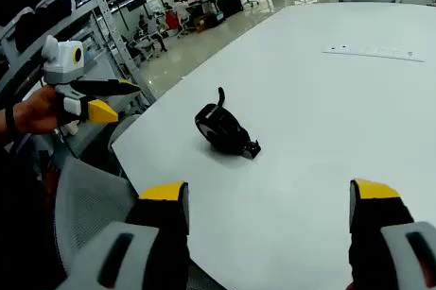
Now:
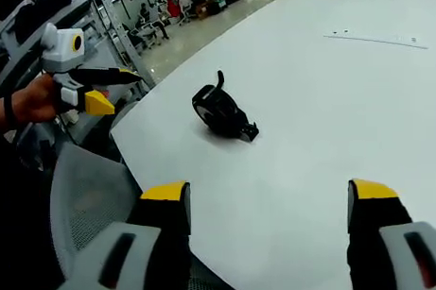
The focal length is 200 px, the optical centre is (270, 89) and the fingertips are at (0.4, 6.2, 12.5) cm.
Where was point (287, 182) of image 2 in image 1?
[288, 195]
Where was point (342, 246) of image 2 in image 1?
[344, 247]
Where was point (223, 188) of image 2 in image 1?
[226, 202]
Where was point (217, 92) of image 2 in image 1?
[219, 110]
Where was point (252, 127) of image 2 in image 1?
[254, 145]
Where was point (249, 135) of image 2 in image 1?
[251, 153]
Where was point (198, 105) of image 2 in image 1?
[200, 123]
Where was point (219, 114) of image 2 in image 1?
[222, 133]
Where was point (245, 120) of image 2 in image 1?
[247, 138]
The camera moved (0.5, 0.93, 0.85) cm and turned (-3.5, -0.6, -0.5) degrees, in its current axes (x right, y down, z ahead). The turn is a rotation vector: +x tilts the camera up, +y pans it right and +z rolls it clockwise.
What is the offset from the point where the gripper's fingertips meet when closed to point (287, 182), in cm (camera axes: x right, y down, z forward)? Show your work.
Same point in image 1: (288, 195)
Lens distortion: too large to triangulate
Estimated depth: about 24.8 cm
Right of the camera: about 2.2 cm
Down from the camera: about 12.6 cm
From the fingertips = (right, down, depth) - fingertips = (2.2, 12.6, 24.8) - (0.4, 6.2, 12.5) = (1.8, 6.4, 12.3) cm
Would the fingertips close on that exact spot? no
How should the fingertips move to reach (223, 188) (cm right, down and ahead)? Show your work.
Same point in image 1: (226, 202)
Lens distortion: too large to triangulate
Estimated depth: about 26.2 cm
Right of the camera: about -6.9 cm
Down from the camera: about 14.5 cm
From the fingertips = (right, down, depth) - fingertips = (-6.9, 14.5, 26.2) - (0.4, 6.2, 12.5) = (-7.3, 8.3, 13.7) cm
Would the fingertips close on that exact spot? no
